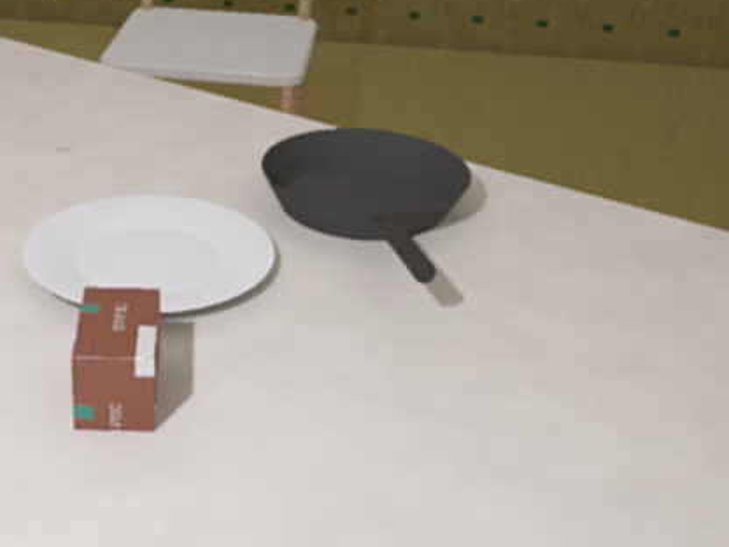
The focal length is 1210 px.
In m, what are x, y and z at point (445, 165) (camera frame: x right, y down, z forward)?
(0.095, -0.127, 1.450)

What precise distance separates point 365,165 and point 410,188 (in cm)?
7.5

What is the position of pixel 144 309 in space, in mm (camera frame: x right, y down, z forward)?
(-188, 31, 1024)

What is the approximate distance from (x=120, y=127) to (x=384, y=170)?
358 mm

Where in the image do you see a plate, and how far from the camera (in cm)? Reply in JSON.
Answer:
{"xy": [149, 249], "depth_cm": 126.5}

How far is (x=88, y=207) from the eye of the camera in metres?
1.314

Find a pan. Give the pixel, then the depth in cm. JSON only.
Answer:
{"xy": [368, 186], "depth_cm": 144.8}

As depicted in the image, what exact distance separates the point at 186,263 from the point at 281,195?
0.494 ft

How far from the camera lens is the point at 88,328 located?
0.989 metres

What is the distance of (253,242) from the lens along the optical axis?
1.277 metres

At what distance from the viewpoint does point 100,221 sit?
1300 mm

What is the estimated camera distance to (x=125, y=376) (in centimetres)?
96.3

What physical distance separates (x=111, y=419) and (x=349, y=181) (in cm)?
56.2

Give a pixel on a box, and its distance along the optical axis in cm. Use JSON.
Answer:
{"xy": [116, 360], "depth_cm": 95.5}

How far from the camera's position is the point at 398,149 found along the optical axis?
1491 millimetres

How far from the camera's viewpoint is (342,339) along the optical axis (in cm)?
114.9

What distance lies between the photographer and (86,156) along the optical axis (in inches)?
58.02
